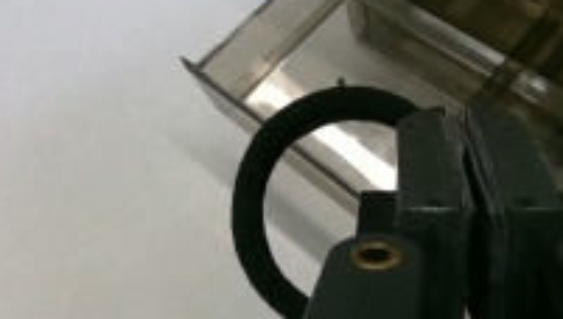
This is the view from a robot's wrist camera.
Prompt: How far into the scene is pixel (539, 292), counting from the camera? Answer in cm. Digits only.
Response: 7.2

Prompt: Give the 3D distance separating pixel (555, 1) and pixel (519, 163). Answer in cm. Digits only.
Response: 9.7

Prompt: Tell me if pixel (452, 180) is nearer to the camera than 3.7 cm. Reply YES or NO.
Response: NO

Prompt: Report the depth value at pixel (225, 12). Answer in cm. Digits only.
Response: 29.1

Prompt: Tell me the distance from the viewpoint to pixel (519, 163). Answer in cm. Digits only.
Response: 8.1

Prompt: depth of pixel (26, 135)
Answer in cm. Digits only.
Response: 28.0

